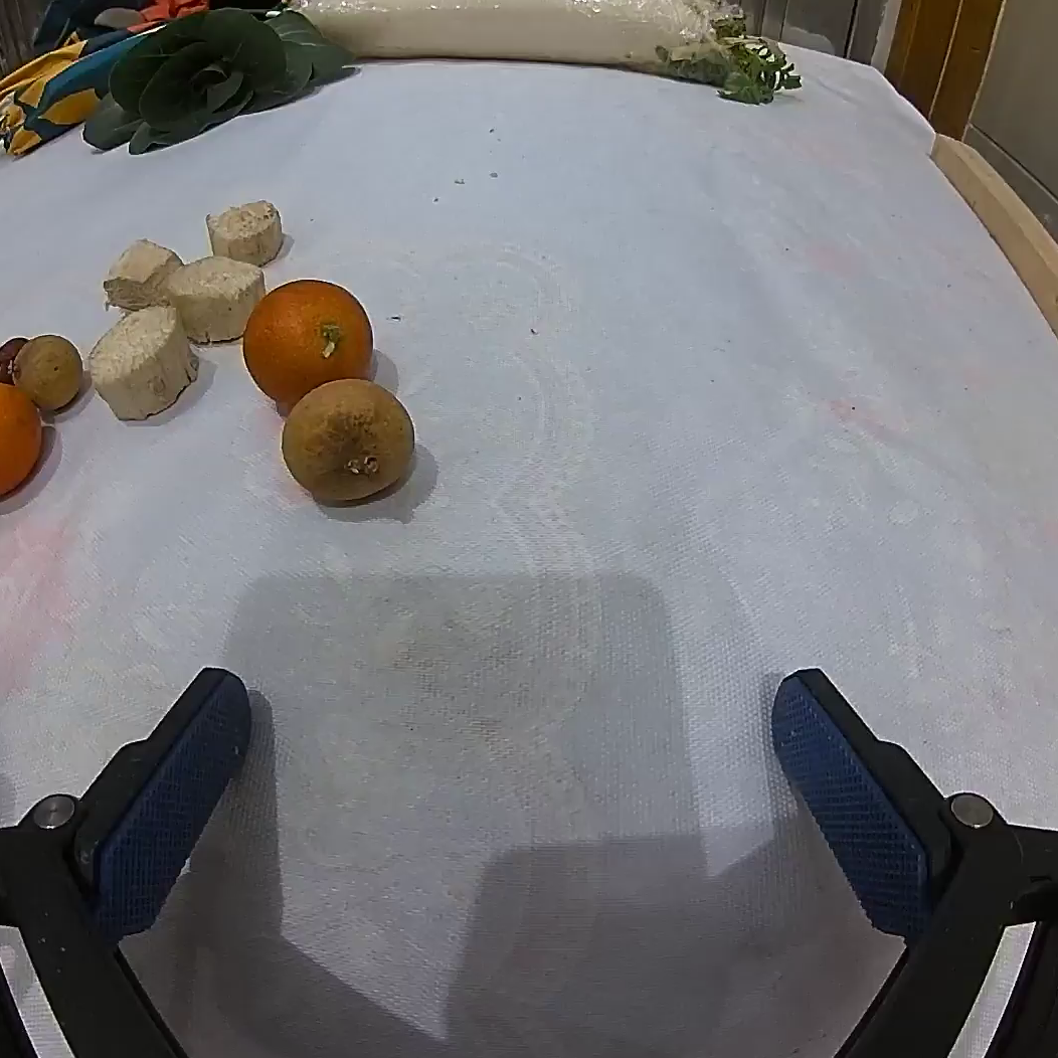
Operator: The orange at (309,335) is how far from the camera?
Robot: Approximately 13.5 centimeters.
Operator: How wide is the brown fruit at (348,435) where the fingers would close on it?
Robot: 2.8 centimeters, roughly.
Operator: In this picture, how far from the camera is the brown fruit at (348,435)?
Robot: Approximately 12.3 centimeters.
